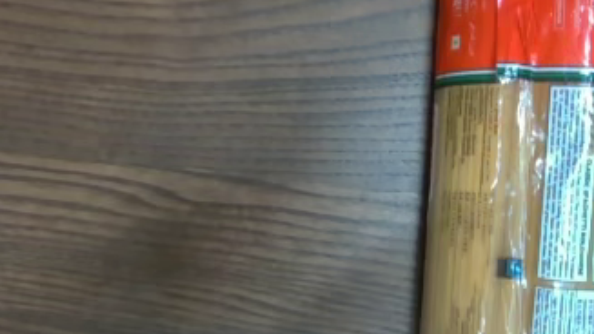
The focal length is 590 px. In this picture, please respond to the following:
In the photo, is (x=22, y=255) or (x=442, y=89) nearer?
(x=442, y=89)

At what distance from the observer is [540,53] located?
228 millimetres

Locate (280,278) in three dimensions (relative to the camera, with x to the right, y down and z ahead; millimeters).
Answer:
(-7, 52, 273)

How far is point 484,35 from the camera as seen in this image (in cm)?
23.8

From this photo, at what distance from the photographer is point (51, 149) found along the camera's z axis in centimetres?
28.3

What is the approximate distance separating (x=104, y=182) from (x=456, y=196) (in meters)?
0.161

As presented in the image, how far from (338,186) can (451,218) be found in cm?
5.8

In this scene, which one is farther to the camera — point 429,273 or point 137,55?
point 137,55

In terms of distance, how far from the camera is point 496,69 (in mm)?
232

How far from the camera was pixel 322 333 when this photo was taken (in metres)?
0.271

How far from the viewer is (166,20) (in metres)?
0.281

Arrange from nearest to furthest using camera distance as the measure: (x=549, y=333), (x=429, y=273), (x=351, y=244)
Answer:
1. (x=549, y=333)
2. (x=429, y=273)
3. (x=351, y=244)

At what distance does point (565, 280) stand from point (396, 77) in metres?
0.116

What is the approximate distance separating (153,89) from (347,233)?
0.369 ft

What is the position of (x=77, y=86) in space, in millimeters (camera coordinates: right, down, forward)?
(-102, -38, 283)

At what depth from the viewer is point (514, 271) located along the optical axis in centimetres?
22.4

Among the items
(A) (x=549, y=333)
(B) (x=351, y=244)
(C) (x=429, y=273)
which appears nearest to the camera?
(A) (x=549, y=333)

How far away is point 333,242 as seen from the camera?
27.2 centimetres

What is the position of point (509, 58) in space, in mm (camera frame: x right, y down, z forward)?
(85, -43, 231)

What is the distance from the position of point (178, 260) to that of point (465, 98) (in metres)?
0.148

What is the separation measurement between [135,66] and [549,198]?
192 millimetres

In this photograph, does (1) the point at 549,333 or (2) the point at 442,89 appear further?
(2) the point at 442,89

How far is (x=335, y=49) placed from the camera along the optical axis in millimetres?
275
